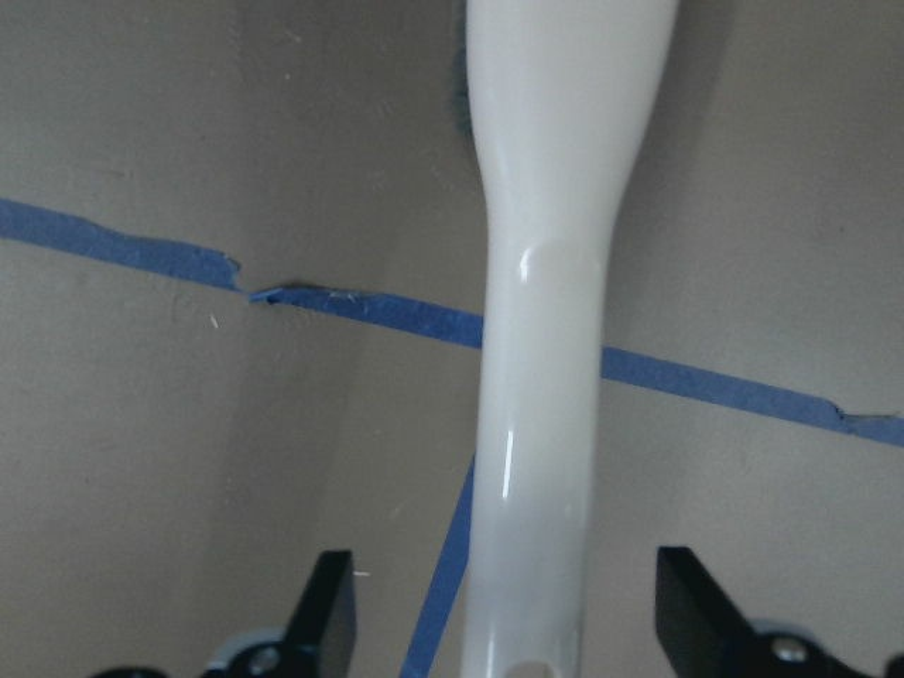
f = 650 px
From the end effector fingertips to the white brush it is 116 millimeters.
